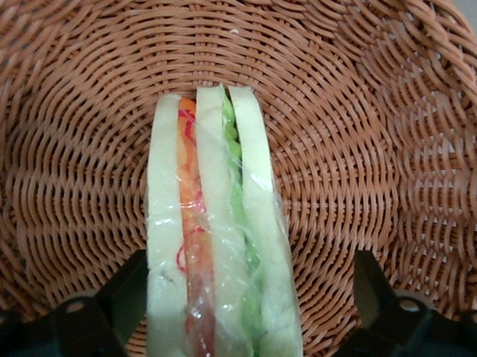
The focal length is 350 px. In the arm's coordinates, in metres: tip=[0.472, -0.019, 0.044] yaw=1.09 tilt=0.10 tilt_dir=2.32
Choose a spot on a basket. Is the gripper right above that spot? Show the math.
Basket: at (368, 72)
Spot straight below the gripper: (257, 258)
Offset right in the picture ≈ 0.059 m
Offset up in the picture ≈ 0.090 m
Picture right, in the arm's axes = (cos(yaw), sin(yaw)) = (cos(1.09), sin(1.09)) = (0.462, 0.887)
Picture up, in the arm's axes = (-sin(yaw), cos(yaw)) = (-0.887, 0.462)
Move = offset right * picture right + offset up * picture up = 0.059 * (0.462, 0.887) + 0.090 * (-0.887, 0.462) = (-0.053, 0.094) m
Target = tip + move = (0.472, -0.019) + (-0.053, 0.094) = (0.419, 0.075) m
Distance to move = sqrt((-0.053)^2 + 0.094^2) = 0.108 m
Lined up (within 0.02 m)? 0.108 >= 0.02, so no
